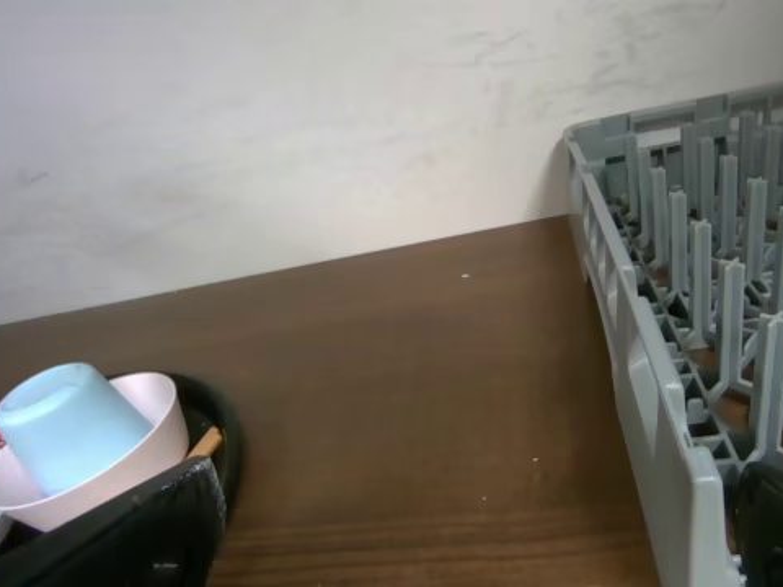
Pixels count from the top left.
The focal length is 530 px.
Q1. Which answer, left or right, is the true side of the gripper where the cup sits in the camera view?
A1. left

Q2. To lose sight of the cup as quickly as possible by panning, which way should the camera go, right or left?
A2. right

